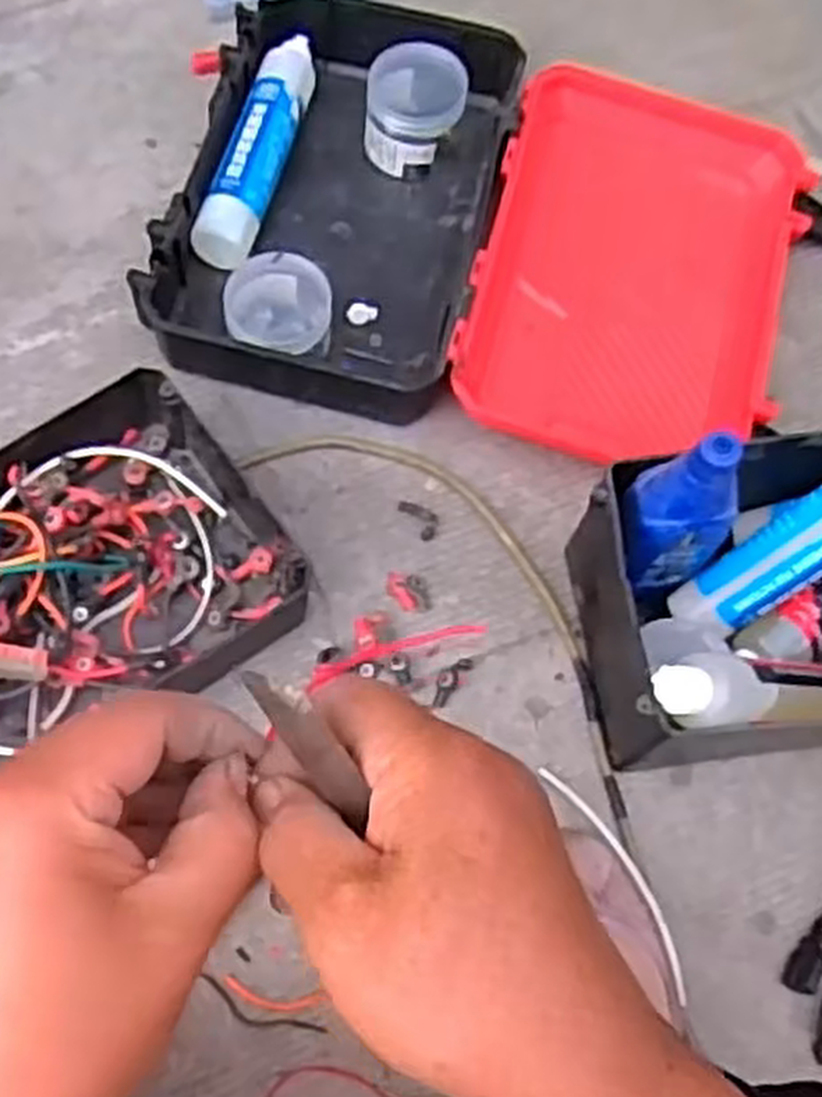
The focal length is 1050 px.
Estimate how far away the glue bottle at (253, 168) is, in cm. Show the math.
Endpoints: (304, 35), (210, 267)
Actual size: about 21.7 cm
Apparent size = sqrt((304 - 210)^2 + (267 - 35)^2) = 250 px
Distance = focal length * actual size / apparent size = 1050 * 21.7 / 250 = 91.1 cm
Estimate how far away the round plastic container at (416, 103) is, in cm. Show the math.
Endpoints: (413, 41), (412, 175)
Actual size: about 11.7 cm
Apparent size = sqrt((413 - 412)^2 + (175 - 41)^2) = 134 px
Distance = focal length * actual size / apparent size = 1050 * 11.7 / 134 = 91.7 cm
